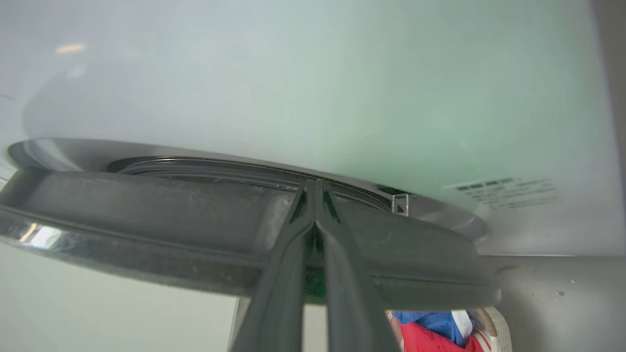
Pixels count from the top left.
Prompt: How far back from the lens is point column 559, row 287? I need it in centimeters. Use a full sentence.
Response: In camera coordinates, point column 559, row 287 has a depth of 41.8 cm.

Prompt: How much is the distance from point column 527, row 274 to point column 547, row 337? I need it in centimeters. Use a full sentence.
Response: The direct distance between point column 527, row 274 and point column 547, row 337 works out to 11.0 cm.

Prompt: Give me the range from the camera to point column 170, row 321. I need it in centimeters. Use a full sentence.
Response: The camera sees point column 170, row 321 at a depth of 44.4 cm.

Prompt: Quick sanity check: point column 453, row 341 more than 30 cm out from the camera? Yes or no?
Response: yes

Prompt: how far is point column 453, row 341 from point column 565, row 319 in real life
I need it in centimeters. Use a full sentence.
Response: From point column 565, row 319 to point column 453, row 341 it is 21.1 cm.

